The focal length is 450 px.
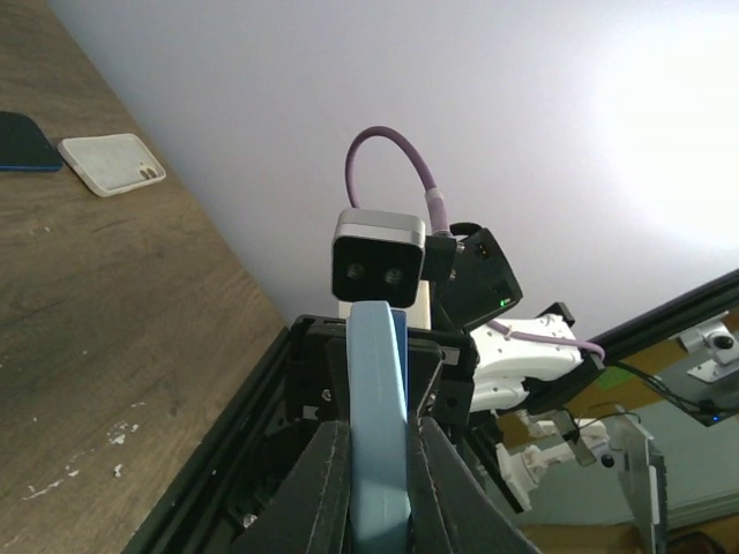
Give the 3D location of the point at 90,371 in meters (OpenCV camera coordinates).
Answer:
(-0.259, 0.082, 0.409)

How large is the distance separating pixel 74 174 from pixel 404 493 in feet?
1.926

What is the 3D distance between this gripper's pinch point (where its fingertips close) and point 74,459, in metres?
0.372

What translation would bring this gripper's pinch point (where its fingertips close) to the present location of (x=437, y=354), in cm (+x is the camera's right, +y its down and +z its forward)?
(3.0, 0.2, 12.7)

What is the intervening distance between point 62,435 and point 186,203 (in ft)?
1.362

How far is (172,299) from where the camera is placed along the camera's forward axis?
55.6 centimetres

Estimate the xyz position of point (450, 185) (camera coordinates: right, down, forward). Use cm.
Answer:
(12.2, -15.2, 72.0)

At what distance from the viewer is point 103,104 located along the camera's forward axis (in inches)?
25.25

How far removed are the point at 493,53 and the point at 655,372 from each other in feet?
1.952

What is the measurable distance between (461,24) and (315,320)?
57.6 cm

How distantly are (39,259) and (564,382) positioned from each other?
0.555 meters

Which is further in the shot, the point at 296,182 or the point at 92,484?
the point at 296,182

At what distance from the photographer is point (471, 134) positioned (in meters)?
0.690

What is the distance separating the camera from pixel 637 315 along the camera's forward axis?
75.8cm

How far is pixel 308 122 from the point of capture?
71.5 cm

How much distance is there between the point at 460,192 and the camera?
28.43 inches

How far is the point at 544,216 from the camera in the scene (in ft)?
2.356

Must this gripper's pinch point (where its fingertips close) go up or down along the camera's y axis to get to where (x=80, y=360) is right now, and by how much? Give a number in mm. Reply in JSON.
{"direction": "down", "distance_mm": 38}

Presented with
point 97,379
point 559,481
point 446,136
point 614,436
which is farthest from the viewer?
point 559,481

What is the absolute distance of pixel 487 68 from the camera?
0.657m

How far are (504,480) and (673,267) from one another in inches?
34.96

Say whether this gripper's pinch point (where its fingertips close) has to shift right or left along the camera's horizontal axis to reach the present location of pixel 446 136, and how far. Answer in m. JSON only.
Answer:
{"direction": "right", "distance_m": 0.111}

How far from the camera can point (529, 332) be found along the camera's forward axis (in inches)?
18.26

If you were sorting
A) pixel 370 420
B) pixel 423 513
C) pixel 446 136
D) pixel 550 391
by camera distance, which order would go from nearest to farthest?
pixel 423 513
pixel 370 420
pixel 550 391
pixel 446 136

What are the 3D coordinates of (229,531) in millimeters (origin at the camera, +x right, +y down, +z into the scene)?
(-145, 250, 447)

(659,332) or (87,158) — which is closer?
(87,158)

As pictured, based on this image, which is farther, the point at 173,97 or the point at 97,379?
the point at 173,97
